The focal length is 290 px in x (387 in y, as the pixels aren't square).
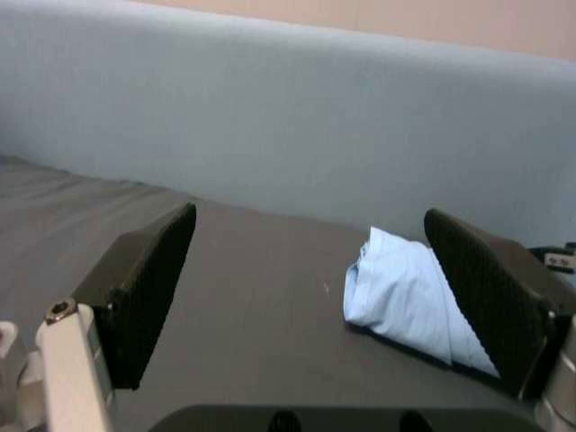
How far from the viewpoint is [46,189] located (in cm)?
75.7

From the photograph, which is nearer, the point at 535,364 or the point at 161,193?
the point at 535,364

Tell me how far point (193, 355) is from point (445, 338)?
0.369 metres

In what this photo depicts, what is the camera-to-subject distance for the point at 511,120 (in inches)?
27.79

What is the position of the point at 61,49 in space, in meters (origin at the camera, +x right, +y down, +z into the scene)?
(-0.613, -0.346, 0.792)

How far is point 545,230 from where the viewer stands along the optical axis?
74.5 cm

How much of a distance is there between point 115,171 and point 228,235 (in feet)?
1.451

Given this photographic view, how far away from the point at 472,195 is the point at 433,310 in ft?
1.447

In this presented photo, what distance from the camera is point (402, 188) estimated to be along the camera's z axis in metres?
0.773

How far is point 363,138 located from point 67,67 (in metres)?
0.826

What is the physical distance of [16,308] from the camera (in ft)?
1.472

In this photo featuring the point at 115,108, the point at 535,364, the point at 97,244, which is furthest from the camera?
the point at 115,108

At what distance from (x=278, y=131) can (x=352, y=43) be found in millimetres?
245

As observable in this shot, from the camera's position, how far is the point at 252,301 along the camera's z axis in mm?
521

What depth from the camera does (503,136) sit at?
2.336 ft

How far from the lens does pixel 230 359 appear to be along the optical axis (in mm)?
425

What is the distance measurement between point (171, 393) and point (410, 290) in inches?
13.95

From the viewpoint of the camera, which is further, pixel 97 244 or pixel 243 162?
pixel 243 162

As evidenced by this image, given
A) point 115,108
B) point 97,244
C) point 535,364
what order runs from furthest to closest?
1. point 115,108
2. point 97,244
3. point 535,364

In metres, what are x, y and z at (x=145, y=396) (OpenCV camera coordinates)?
(-0.179, 0.170, 0.370)

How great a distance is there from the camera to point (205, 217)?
29.26 inches

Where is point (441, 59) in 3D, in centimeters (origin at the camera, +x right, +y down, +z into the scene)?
(37.8, -28.8, 70.1)
